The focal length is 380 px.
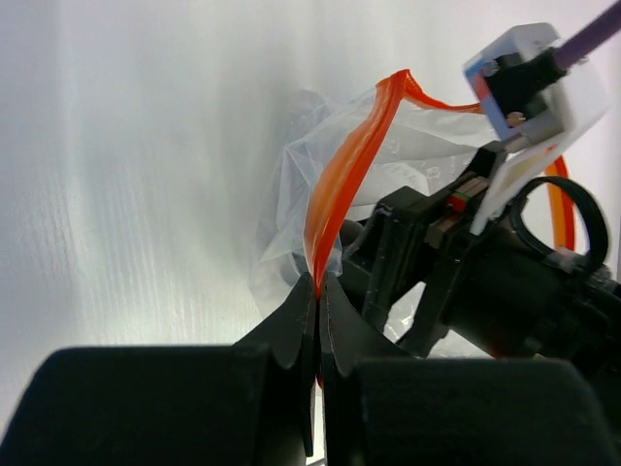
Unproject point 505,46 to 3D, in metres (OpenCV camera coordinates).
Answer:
(0.062, -0.061, 0.123)

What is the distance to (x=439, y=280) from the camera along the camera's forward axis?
6.04 inches

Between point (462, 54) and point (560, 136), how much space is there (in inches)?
10.55

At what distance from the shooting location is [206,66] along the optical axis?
0.800 ft

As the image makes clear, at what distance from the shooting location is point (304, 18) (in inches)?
10.71

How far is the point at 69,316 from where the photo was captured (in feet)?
0.728

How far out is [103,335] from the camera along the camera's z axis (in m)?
0.231

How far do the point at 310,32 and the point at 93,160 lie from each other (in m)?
0.174

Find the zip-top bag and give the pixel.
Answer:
(310, 184)

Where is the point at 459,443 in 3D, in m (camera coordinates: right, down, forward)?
(0.011, 0.016, 0.029)

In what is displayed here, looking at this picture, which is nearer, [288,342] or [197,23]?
[288,342]

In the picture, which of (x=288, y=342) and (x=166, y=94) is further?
(x=166, y=94)

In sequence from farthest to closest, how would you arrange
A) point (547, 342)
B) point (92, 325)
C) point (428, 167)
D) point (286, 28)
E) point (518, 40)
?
point (428, 167), point (286, 28), point (92, 325), point (547, 342), point (518, 40)

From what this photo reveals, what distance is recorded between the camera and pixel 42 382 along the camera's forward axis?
33 millimetres

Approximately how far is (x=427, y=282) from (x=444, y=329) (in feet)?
0.110

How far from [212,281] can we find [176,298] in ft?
0.084

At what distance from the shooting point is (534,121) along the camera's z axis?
4.95 inches

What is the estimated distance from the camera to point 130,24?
0.221m
